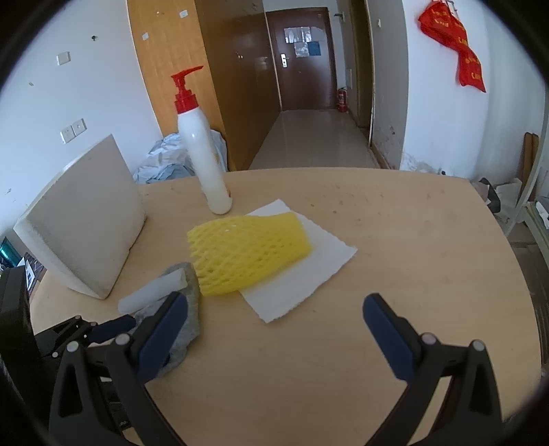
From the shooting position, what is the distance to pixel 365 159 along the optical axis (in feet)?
5.918

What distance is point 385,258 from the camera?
19.8 cm

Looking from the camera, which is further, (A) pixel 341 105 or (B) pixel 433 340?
(A) pixel 341 105

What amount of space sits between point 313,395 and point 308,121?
3.225 m

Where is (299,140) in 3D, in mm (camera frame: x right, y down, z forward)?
(289, -1088, 2277)

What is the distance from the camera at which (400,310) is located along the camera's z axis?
15.7 centimetres

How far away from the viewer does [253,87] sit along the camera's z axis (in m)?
1.897

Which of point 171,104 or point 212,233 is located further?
point 171,104

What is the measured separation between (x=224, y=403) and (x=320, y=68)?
3.952 meters

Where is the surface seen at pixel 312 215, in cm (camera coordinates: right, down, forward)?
(4.6, -2.3, 25.9)

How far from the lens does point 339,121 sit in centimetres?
266.4

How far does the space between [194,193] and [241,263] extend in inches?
8.64

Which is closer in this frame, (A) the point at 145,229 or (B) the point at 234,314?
(B) the point at 234,314

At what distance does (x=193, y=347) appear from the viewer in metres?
0.162

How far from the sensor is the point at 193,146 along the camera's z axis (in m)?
0.212

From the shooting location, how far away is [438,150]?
1059 mm

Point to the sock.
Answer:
[187,325]

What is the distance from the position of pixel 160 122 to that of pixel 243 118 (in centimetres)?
74.9
